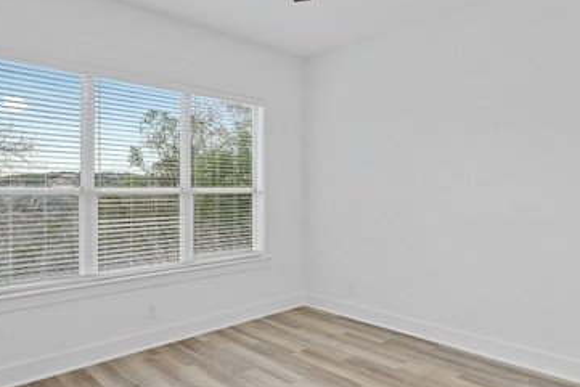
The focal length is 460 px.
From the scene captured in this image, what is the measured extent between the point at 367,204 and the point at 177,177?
71.9 inches

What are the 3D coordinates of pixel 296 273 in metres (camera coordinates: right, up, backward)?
(0.08, -0.88, -5.04)

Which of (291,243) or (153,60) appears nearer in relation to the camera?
(153,60)

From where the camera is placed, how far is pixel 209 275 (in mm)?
4217

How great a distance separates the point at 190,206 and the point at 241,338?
1.24m

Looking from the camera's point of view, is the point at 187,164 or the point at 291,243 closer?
the point at 187,164

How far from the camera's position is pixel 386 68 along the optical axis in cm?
427

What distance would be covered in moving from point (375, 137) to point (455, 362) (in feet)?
6.87

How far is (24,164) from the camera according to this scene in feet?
10.3

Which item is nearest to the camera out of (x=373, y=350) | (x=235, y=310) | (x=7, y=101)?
(x=7, y=101)

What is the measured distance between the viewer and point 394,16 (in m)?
3.87

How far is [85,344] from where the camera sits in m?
3.42

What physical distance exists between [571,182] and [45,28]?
382 centimetres

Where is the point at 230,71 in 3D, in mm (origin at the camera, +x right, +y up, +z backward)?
(-564, 1174, -4345)

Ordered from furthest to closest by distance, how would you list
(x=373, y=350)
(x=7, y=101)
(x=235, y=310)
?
(x=235, y=310)
(x=373, y=350)
(x=7, y=101)

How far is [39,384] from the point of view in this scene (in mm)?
3094

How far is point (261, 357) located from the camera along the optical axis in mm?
3546

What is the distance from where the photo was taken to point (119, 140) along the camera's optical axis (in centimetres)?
363

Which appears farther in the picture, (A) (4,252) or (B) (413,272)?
(B) (413,272)

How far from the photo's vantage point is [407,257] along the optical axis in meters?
4.14

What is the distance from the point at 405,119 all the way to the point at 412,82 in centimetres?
33

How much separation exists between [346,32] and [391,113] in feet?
2.86

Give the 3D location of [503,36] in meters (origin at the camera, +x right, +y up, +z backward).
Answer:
(1.64, 1.21, -3.43)
